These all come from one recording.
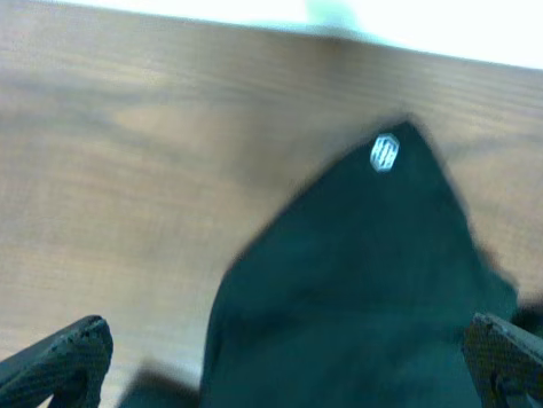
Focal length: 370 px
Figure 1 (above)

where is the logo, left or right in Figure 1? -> Right
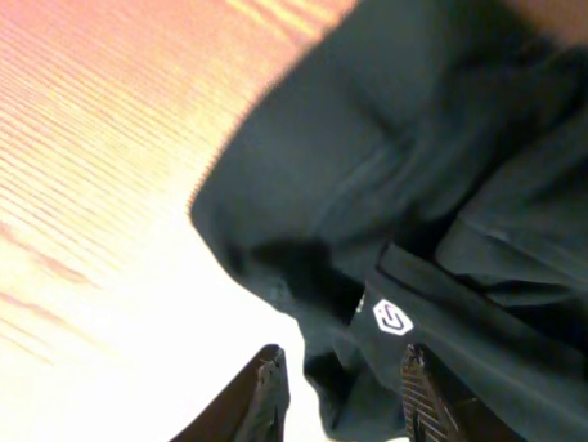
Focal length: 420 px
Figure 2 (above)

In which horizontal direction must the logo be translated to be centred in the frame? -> Left
